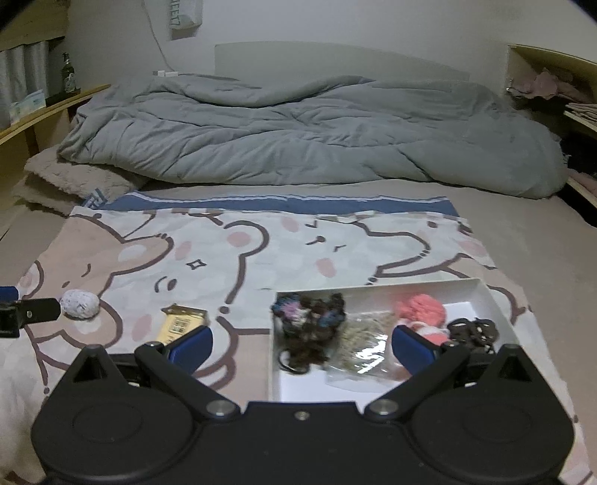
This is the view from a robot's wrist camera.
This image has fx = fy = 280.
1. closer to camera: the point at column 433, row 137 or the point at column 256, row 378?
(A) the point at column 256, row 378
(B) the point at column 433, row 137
A
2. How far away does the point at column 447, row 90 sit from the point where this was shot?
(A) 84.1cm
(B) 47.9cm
A
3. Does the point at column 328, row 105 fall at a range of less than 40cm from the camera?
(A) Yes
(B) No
B
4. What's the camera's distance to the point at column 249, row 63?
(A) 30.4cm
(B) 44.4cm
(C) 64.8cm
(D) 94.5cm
D
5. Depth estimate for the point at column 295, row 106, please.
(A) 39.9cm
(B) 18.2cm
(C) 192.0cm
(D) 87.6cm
D
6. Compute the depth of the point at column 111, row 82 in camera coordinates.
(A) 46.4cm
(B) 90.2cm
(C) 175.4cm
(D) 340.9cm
B
